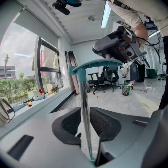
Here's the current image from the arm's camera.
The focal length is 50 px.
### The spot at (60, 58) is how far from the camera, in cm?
Roughly 172.8 cm.

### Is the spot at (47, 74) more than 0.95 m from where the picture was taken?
yep

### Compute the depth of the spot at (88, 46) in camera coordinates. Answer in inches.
Somewhere near 96.1 in.

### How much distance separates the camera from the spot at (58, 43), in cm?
About 162.1 cm from the camera.

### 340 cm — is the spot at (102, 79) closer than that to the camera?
yep

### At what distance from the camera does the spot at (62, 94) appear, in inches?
Its depth is about 53.0 in.

